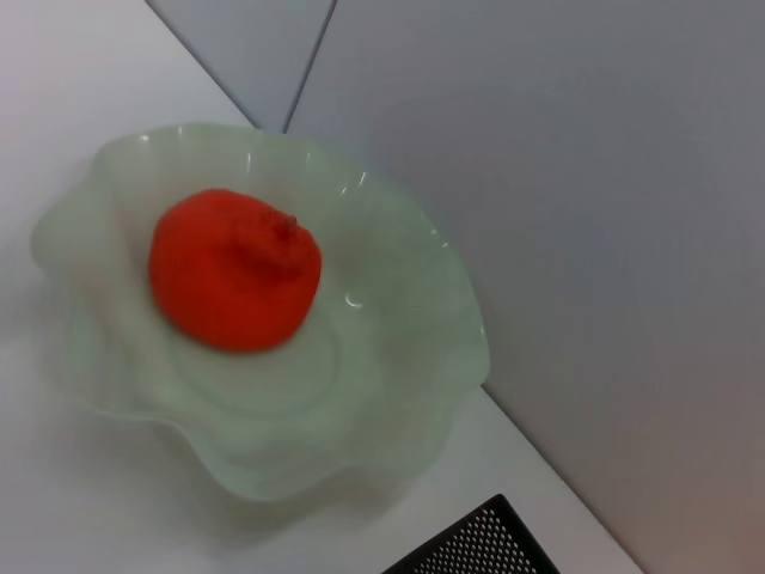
[request] Tell me how wide the orange is. Give it in cm.
[reply] 8.4 cm
[request] How broad is the fruit plate, in cm?
[reply] 20.8 cm
